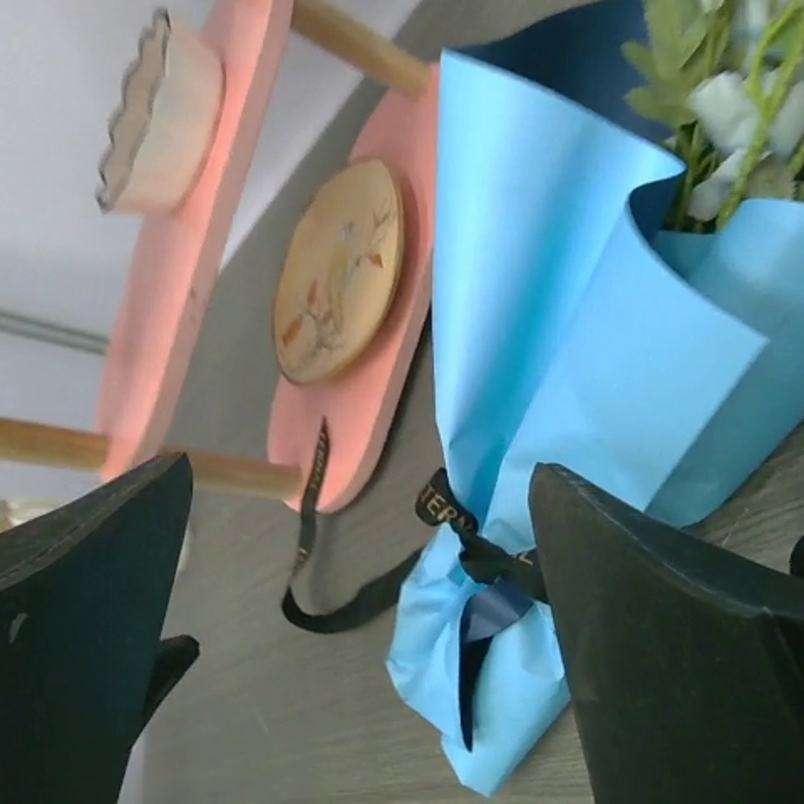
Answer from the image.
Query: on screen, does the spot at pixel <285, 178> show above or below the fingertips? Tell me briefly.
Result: In the image, the spot at pixel <285, 178> is above the fingertips.
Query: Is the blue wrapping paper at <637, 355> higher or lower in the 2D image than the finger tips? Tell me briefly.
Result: The blue wrapping paper at <637, 355> is higher in the 2D image.
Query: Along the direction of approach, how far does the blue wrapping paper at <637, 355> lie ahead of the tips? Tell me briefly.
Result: Around 7.0 cm forward.
